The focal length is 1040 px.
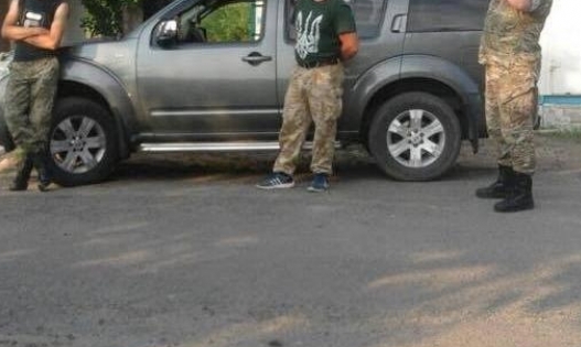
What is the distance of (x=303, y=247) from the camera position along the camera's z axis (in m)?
6.82

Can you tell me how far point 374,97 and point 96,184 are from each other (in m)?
2.54

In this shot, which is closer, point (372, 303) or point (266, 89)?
point (372, 303)

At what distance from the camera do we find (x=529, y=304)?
5586 millimetres

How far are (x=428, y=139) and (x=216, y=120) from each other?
1845mm

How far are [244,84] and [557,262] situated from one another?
3.55 m

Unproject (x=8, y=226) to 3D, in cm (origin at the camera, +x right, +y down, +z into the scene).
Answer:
(-201, 38, 744)

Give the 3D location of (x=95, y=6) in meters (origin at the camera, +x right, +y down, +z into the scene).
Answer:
(-2.71, -2.33, 14.49)

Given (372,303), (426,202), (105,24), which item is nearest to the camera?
(372,303)

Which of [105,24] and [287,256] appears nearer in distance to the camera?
[287,256]

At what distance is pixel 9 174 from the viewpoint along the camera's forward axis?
981 centimetres

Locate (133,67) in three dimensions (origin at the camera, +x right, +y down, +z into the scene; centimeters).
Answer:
(-135, -91, 897)

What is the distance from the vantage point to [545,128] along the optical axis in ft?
42.6

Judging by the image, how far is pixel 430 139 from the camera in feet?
29.7

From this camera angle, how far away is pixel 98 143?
355 inches

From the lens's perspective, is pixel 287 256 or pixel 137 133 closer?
pixel 287 256

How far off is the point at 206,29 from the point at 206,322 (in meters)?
4.75

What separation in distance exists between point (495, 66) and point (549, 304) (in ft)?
9.19

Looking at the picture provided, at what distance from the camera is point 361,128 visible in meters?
9.09

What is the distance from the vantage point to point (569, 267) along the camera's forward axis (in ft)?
20.8

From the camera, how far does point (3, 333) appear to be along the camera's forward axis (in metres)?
5.11

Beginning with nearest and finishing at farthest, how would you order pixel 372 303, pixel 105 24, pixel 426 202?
1. pixel 372 303
2. pixel 426 202
3. pixel 105 24

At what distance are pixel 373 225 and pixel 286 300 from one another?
1900 millimetres
